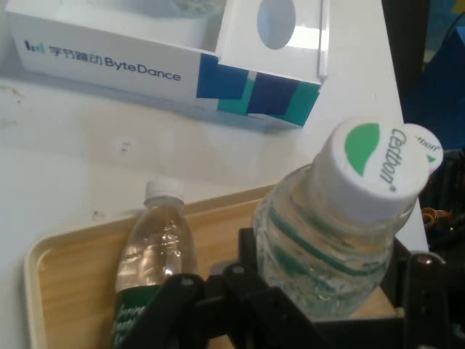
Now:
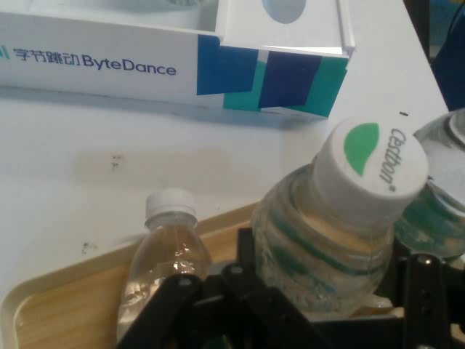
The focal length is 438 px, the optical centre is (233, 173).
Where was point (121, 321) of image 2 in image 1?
[120, 273]
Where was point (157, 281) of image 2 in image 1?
[149, 246]
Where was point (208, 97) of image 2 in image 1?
[205, 100]
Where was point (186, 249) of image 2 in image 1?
[173, 226]
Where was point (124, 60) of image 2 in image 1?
[139, 65]
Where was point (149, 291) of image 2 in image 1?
[143, 253]
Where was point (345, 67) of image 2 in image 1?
[318, 90]
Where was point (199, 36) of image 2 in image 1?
[201, 55]
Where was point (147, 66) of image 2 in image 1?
[157, 71]
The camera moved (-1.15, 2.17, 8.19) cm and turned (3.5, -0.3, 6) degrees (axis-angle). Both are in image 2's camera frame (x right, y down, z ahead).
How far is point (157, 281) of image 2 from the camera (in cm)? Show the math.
Same point in image 1: (149, 246)
Lens distortion: small
Without the rotation = (149, 246) rotated by (-3.5, 0.3, -6) degrees = (160, 282)
Shift in x = 160 - 157 = 3 px, too small to triangulate
Depth by eye ≈ 25.3 cm
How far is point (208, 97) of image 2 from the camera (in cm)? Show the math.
Same point in image 1: (205, 100)
Lens distortion: small
Without the rotation = (205, 100) rotated by (-3.5, 0.3, -6) degrees = (201, 130)
Shift in y = 130 - 97 = 33 px
Pixels from centre = 130 - 173 = -43 px
Depth = (focal length · move down - pixels from centre · move ahead) / shift = (438 · 2.17 - (-43) · 8.19) / 33 = (950.46 - (-352.17)) / 33 = 1302.63 / 33 = 39.5 cm
